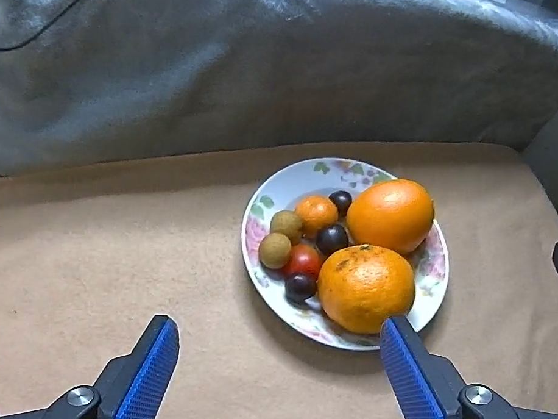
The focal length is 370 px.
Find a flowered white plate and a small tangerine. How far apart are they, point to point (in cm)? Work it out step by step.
Flowered white plate: pixel (437, 267), depth ≈ 30.4 cm
Small tangerine: pixel (316, 212), depth ≈ 30.9 cm
Gap across the image ≈ 11.8 cm
Depth gap = 30.9 - 30.4 = 0.5 cm
Distance = √(gap across the image² + depth gap²) = √(11.8² + 0.5²) = 11.8 cm
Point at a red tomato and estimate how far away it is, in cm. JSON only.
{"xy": [304, 259], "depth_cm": 28.6}
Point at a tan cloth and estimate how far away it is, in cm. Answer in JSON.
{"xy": [44, 282], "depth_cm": 26.8}
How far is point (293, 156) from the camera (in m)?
0.37
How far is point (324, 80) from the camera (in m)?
0.31
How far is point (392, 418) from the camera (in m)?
0.25
